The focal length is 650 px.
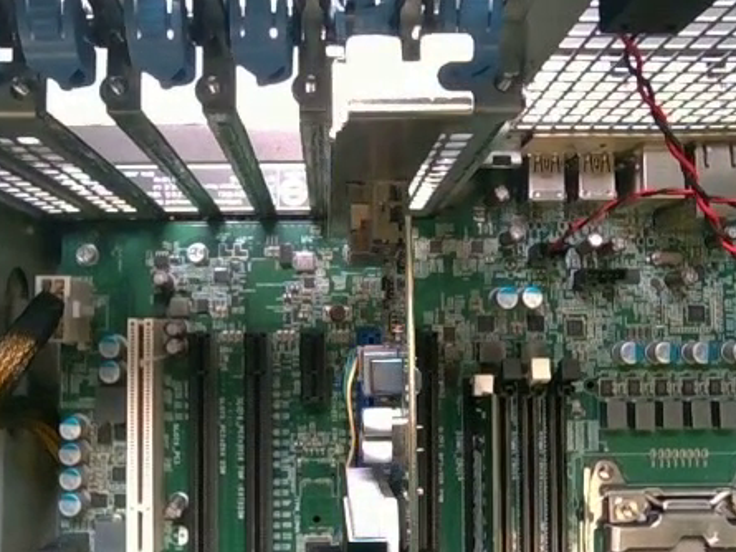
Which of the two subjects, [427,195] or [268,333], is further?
[268,333]

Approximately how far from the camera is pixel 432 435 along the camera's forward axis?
0.775 ft

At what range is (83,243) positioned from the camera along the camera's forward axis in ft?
0.79

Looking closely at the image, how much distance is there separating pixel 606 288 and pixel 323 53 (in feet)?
0.52

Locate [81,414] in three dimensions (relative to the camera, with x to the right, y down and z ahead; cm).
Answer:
(-10.7, 5.1, 23.3)

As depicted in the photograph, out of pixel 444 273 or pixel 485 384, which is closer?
pixel 485 384

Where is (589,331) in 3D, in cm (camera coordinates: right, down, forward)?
(8.3, 2.1, 24.9)

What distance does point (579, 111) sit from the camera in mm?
202

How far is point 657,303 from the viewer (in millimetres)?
252

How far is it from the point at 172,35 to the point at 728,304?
0.731 feet

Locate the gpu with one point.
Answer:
(371, 524)

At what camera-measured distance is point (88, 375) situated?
0.771 feet

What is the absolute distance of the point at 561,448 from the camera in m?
0.24

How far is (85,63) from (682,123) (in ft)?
0.59

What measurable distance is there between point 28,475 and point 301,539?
0.332ft

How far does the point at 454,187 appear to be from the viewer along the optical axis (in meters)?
0.21

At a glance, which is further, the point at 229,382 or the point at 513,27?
the point at 229,382

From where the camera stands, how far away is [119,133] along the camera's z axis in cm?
15.6
